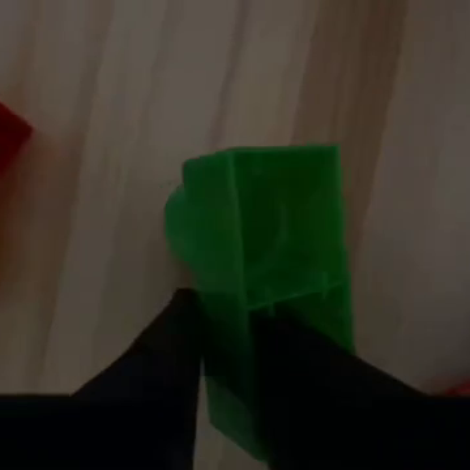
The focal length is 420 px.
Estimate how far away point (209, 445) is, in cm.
12.9
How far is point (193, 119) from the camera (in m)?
0.128
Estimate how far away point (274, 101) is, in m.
0.128
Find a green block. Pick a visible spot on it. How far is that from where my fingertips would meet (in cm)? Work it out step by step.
Where the fingertips would meet: at (226, 313), depth ≈ 11.0 cm
Green block: at (255, 204), depth ≈ 9.5 cm
Forward = object depth − fingertip depth = 9.5 − 11.0 = -1.5 cm
Right of the fingertips ≈ 0.5 cm
Down from the fingertips ≈ -2.7 cm
Distance = √(forward² + right² + down²) = √((-1.5)² + 0.5² + (-2.7)²) = 3.1 cm
